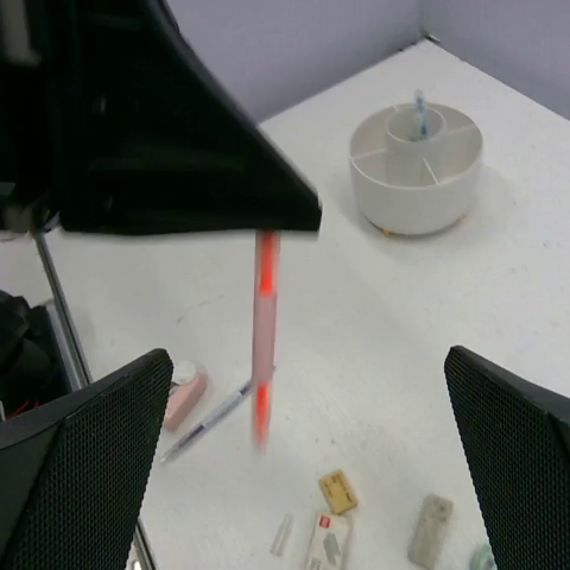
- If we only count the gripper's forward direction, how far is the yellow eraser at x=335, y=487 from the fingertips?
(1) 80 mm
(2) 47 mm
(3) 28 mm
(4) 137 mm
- (2)
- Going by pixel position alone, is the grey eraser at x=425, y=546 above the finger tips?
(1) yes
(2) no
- (2)
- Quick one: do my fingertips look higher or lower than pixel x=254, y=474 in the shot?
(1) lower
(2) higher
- (2)
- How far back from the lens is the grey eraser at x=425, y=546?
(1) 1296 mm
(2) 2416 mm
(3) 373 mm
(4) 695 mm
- (3)
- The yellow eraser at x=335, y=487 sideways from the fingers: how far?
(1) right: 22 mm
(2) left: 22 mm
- (1)
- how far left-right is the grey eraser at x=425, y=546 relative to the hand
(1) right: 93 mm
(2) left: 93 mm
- (1)
